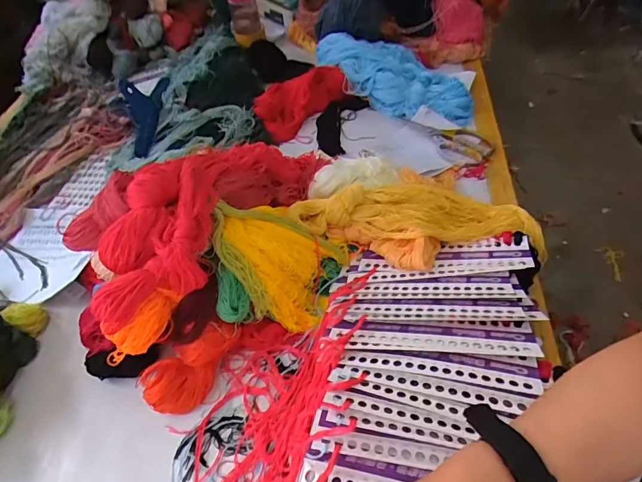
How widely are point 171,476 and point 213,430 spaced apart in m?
0.069

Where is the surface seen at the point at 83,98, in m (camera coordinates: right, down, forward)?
(-0.624, -0.375, 1.108)

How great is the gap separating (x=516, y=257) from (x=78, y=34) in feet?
4.107

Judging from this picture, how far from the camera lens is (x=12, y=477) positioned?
21.12 inches

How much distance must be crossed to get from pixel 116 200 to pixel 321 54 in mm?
715

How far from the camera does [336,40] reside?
1.036 metres

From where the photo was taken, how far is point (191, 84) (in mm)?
1037

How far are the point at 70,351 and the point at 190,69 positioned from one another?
0.730 m

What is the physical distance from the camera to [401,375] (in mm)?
468

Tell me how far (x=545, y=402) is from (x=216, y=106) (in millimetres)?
894

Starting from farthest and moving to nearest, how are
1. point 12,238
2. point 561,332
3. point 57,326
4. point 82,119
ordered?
1. point 561,332
2. point 82,119
3. point 12,238
4. point 57,326

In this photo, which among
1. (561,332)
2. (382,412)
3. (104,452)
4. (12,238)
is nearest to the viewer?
(382,412)

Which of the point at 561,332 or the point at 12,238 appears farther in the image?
the point at 561,332

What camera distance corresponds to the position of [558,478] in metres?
0.271

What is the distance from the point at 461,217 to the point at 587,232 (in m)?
1.195

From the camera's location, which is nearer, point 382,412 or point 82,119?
point 382,412

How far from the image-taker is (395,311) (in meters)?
0.548

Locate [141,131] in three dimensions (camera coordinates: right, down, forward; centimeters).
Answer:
(-37.8, -23.0, 88.9)

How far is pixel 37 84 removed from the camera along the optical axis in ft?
3.805

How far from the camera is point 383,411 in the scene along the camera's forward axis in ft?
1.418

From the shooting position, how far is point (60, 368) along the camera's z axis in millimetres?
625

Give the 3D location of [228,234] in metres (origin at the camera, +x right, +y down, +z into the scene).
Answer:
(-0.131, -0.010, 0.597)

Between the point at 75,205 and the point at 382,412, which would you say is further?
the point at 75,205
